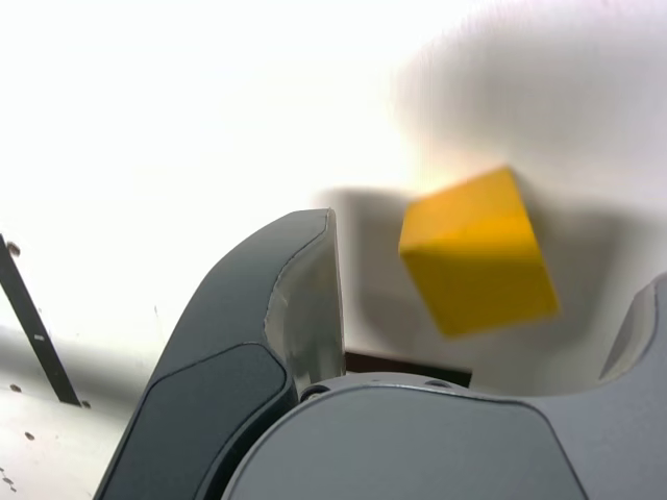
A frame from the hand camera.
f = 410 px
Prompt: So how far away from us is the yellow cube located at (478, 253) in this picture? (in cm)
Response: From the lens, the yellow cube located at (478, 253) is about 12.9 centimeters away.

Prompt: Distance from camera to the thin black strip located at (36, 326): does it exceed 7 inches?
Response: yes

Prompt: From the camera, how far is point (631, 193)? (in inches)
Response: Seen from the camera, point (631, 193) lies at a depth of 5.7 inches.

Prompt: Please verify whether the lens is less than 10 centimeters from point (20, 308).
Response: no

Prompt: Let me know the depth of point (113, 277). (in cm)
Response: The estimated depth of point (113, 277) from the camera is 22.9 centimeters.

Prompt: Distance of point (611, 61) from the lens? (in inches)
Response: From the viewpoint of this photo, point (611, 61) is 5.0 inches away.

